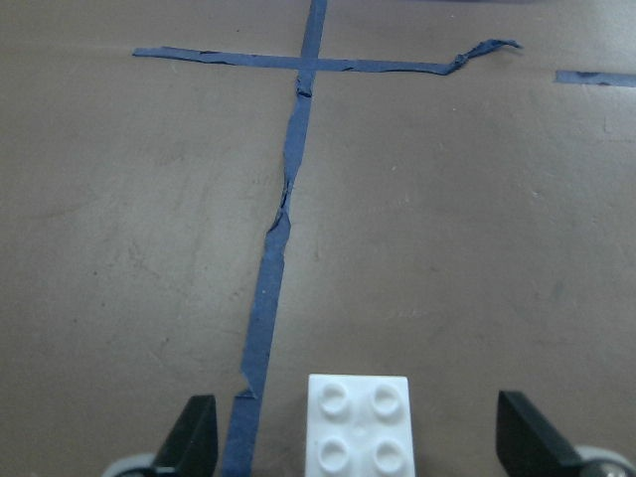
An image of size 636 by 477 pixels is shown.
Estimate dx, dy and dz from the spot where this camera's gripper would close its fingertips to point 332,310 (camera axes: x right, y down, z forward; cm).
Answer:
(-0.7, -3.1, 2.1)

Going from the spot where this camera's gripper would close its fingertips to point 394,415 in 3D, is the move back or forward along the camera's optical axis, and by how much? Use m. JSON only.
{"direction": "back", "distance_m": 0.020}

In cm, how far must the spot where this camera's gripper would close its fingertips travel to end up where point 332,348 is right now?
2.3

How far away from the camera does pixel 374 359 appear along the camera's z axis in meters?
0.17

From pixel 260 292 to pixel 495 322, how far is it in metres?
0.09

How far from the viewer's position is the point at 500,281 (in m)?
0.19

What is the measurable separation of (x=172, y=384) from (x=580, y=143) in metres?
0.21

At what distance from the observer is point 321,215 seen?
8.05 inches

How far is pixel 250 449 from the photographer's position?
0.507ft

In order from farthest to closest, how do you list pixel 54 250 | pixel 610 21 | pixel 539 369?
1. pixel 610 21
2. pixel 54 250
3. pixel 539 369

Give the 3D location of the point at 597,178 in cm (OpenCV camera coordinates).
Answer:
(12.7, -2.7, 21.2)

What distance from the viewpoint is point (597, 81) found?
0.811 ft

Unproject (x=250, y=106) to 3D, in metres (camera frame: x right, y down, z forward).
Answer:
(-0.038, -0.068, 0.242)

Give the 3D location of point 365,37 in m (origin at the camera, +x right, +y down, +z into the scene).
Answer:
(0.024, -0.117, 0.271)

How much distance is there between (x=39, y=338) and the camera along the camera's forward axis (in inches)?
6.95

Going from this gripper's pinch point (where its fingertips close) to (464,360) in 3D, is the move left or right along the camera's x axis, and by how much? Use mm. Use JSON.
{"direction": "right", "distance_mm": 41}

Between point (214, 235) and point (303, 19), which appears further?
point (303, 19)

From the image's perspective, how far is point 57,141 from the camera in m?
0.23

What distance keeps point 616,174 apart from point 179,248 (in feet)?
0.66

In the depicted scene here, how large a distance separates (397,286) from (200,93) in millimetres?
151

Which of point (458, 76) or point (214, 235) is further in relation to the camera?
point (458, 76)

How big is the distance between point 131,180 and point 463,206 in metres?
0.15

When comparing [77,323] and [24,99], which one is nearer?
[77,323]

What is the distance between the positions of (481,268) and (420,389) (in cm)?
5.7

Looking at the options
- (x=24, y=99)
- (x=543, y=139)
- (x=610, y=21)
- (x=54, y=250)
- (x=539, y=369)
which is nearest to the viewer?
(x=539, y=369)

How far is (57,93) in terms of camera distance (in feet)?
0.82

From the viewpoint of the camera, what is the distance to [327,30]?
276 millimetres
